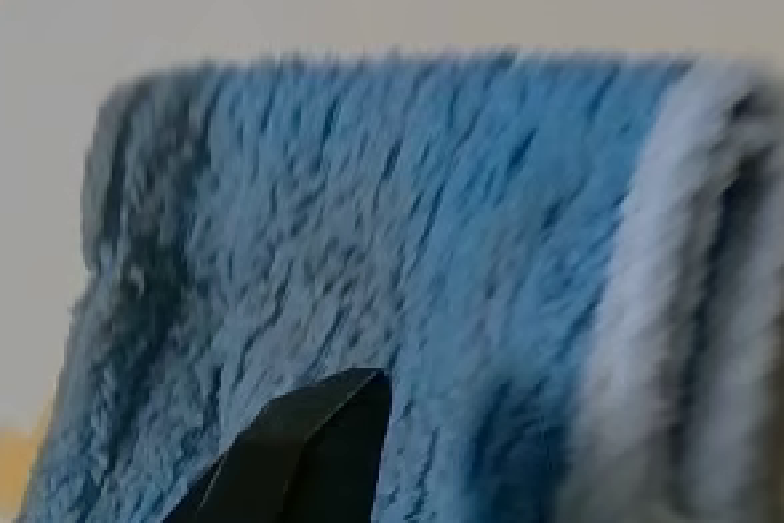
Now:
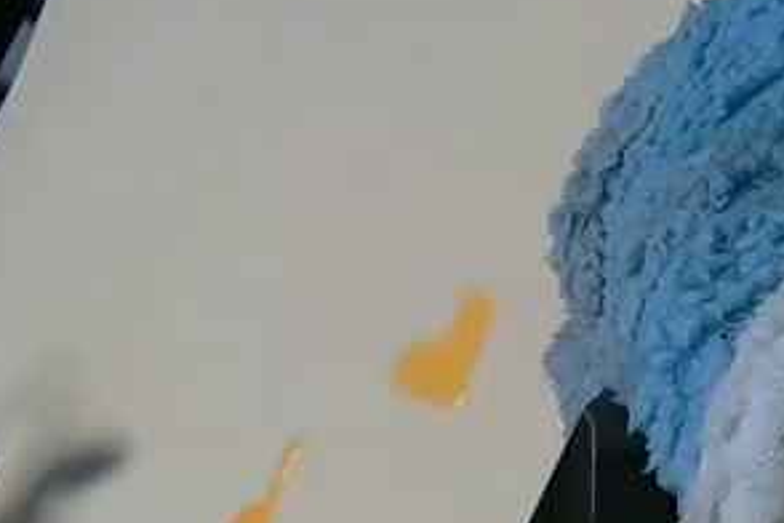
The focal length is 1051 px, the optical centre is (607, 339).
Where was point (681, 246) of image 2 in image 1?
moved
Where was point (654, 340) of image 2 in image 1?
moved
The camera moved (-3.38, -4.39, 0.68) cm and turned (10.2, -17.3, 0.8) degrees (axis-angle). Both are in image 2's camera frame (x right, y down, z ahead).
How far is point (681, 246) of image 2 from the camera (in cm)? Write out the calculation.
In image 1: it moved, so can't triangulate
Estimated depth ≈ 11.0 cm
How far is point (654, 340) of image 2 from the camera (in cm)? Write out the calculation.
In image 1: it moved, so can't triangulate
Estimated depth ≈ 10.8 cm
